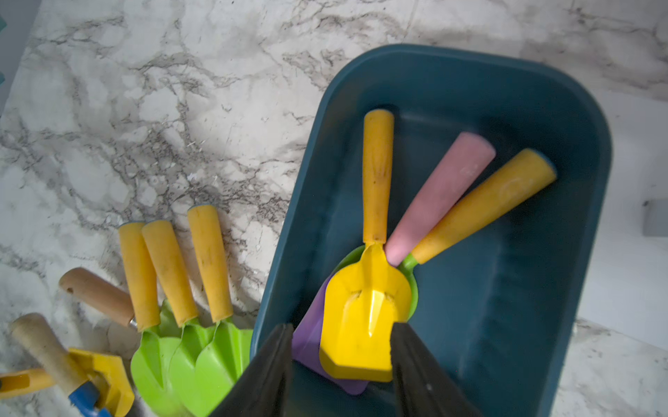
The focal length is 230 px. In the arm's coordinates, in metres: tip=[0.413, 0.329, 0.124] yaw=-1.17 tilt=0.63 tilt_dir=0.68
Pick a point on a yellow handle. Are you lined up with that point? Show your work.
Yellow handle: at (485, 205)
Where the gripper would land, going straight down: (356, 298)
Error right in the picture ≈ 0.085 m
Error up in the picture ≈ 0.060 m
Picture right, in the arm's axes = (cos(yaw), sin(yaw)) = (cos(-1.17), sin(-1.17)) = (0.390, -0.921)
Picture up, in the arm's axes = (-sin(yaw), cos(yaw)) = (0.921, 0.390)
Move = error right * picture right + error up * picture up = 0.085 * (0.390, -0.921) + 0.060 * (0.921, 0.390) = (0.088, -0.055) m
Target = tip + move = (0.413, 0.329) + (0.088, -0.055) = (0.501, 0.274) m
Length of the move = sqrt(0.088^2 + (-0.055)^2) = 0.104 m
Lined up (within 0.02 m)? 0.104 >= 0.02, so no
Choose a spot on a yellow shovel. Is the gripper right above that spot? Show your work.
Yellow shovel: at (365, 317)
Where the gripper would land, going straight down: (356, 298)
Error right in the picture ≈ 0.006 m
Error up in the picture ≈ -0.012 m
Picture right, in the arm's axes = (cos(yaw), sin(yaw)) = (cos(-1.17), sin(-1.17)) = (0.390, -0.921)
Picture up, in the arm's axes = (-sin(yaw), cos(yaw)) = (0.921, 0.390)
Move = error right * picture right + error up * picture up = 0.006 * (0.390, -0.921) + (-0.012) * (0.921, 0.390) = (-0.009, -0.010) m
Target = tip + move = (0.413, 0.329) + (-0.009, -0.010) = (0.404, 0.319) m
Length of the move = sqrt((-0.009)^2 + (-0.010)^2) = 0.013 m
Lined up (within 0.02 m)? 0.013 < 0.02, so yes
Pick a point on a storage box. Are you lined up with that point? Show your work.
Storage box: at (542, 289)
Where the gripper would land, going straight down: (356, 298)
Error right in the picture ≈ 0.109 m
Error up in the picture ≈ 0.013 m
Picture right, in the arm's axes = (cos(yaw), sin(yaw)) = (cos(-1.17), sin(-1.17)) = (0.390, -0.921)
Picture up, in the arm's axes = (-sin(yaw), cos(yaw)) = (0.921, 0.390)
Move = error right * picture right + error up * picture up = 0.109 * (0.390, -0.921) + 0.013 * (0.921, 0.390) = (0.054, -0.095) m
Target = tip + move = (0.413, 0.329) + (0.054, -0.095) = (0.467, 0.234) m
Length of the move = sqrt(0.054^2 + (-0.095)^2) = 0.109 m
Lined up (within 0.02 m)? 0.109 >= 0.02, so no
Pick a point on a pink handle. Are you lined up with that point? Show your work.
Pink handle: at (440, 195)
Where the gripper would land, going straight down: (356, 298)
Error right in the picture ≈ 0.058 m
Error up in the picture ≈ 0.067 m
Picture right, in the arm's axes = (cos(yaw), sin(yaw)) = (cos(-1.17), sin(-1.17)) = (0.390, -0.921)
Picture up, in the arm's axes = (-sin(yaw), cos(yaw)) = (0.921, 0.390)
Move = error right * picture right + error up * picture up = 0.058 * (0.390, -0.921) + 0.067 * (0.921, 0.390) = (0.084, -0.027) m
Target = tip + move = (0.413, 0.329) + (0.084, -0.027) = (0.497, 0.302) m
Length of the move = sqrt(0.084^2 + (-0.027)^2) = 0.088 m
Lined up (within 0.02 m)? 0.088 >= 0.02, so no
